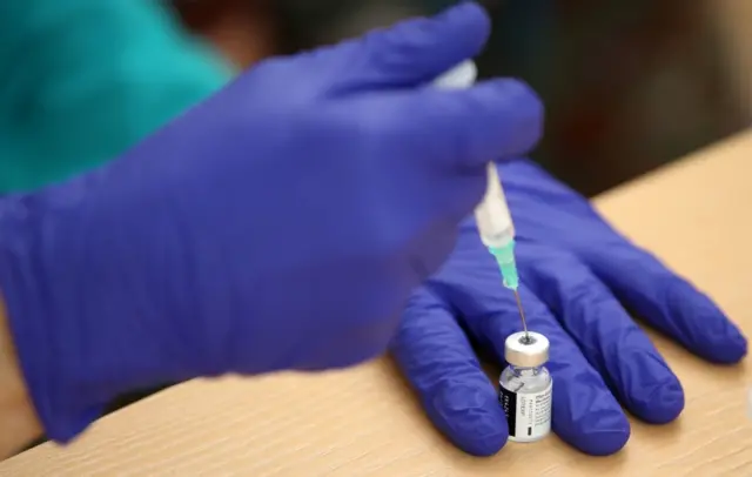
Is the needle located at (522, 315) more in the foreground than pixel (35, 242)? No
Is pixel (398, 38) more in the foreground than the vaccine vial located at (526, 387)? Yes
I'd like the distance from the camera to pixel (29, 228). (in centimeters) Approximately 39.9 centimeters
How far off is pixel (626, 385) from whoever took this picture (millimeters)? Approximately 468 millimeters
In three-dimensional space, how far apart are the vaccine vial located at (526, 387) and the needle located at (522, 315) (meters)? Approximately 0.031 meters
